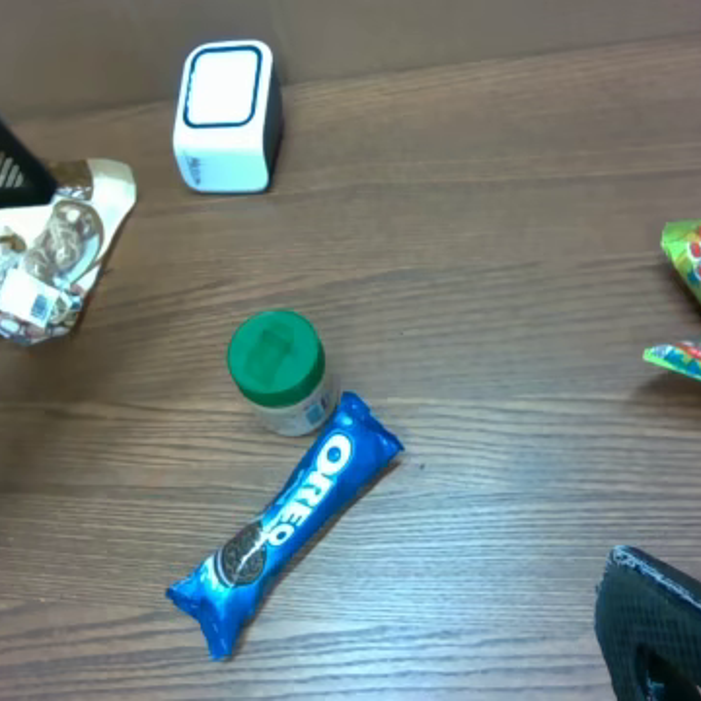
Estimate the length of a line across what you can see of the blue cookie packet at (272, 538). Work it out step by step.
Physical size: about 17.9 cm
Opposite edges: (199, 621), (378, 421)
Size in pixels = sqrt((378 - 199)^2 + (621 - 421)^2) = 268 px
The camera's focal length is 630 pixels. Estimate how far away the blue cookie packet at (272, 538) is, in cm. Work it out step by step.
Distance from the camera = focal length * physical size / size in pixels = 630 * 17.9 / 268 = 42.1 cm
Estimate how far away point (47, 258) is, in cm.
60.1
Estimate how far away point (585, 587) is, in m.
0.397
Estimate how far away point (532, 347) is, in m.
0.481
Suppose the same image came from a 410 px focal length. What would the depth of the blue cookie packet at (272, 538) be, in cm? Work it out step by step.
Distance from the camera = focal length * physical size / size in pixels = 410 * 17.9 / 268 = 27.4 cm
